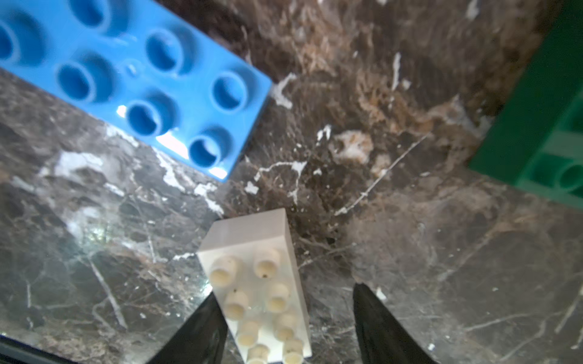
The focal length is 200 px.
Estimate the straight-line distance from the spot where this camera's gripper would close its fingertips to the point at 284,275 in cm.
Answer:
2.8

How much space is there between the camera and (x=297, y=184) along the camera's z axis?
85mm

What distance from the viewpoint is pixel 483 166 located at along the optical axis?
7.8 cm

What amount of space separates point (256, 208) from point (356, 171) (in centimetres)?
4.4

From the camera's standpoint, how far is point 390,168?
0.083 metres

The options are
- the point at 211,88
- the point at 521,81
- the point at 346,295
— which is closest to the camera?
the point at 211,88

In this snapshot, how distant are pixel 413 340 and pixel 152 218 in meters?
0.106

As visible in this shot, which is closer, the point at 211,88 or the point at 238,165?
the point at 211,88

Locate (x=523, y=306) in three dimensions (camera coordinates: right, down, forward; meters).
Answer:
(0.130, 0.065, 0.114)

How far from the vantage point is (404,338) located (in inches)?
2.55

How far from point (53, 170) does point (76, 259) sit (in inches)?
1.65

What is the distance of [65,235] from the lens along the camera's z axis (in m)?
0.091

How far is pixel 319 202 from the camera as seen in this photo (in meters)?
0.088

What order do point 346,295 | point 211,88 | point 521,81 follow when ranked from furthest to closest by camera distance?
point 346,295
point 521,81
point 211,88

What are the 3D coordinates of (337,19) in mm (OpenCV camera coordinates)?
(15, -48, 65)

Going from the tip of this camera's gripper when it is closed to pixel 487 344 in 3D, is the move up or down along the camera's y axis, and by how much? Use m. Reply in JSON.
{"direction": "down", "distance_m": 0.043}

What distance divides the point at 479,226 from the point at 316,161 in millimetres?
83

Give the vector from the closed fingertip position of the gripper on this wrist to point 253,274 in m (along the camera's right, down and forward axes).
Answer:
(-0.014, -0.019, -0.021)

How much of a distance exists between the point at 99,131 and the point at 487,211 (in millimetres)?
163

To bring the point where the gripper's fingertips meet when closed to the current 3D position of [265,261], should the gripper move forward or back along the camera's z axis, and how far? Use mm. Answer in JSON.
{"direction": "back", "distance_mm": 24}

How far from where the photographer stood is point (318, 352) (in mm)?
124

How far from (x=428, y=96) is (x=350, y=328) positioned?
11.7 cm

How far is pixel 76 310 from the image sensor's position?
107 millimetres

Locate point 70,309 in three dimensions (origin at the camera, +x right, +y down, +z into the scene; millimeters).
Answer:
(-115, 62, 106)

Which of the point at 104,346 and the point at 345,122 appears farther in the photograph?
the point at 104,346

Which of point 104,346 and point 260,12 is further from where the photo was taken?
point 104,346

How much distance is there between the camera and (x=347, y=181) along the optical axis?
0.277ft
